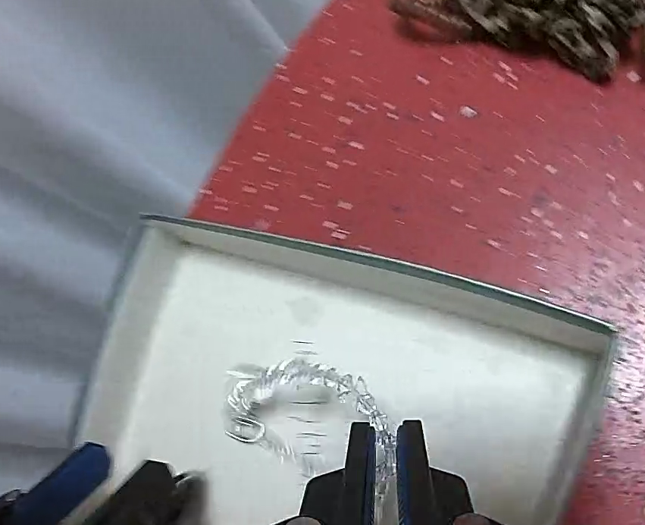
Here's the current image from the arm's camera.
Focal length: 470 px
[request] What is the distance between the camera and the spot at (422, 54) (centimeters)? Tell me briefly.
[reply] Around 21.7 cm.
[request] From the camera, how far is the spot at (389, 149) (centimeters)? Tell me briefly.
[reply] 20.4 cm.
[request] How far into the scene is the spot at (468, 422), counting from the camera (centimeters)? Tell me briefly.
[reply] Roughly 14.4 cm from the viewpoint.
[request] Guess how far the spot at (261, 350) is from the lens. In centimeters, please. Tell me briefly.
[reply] Estimated at 19.3 cm.
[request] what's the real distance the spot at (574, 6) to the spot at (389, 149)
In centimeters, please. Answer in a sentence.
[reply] I'd say 10.7 cm.
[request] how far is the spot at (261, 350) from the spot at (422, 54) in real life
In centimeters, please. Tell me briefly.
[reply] Straight line: 16.3 cm.
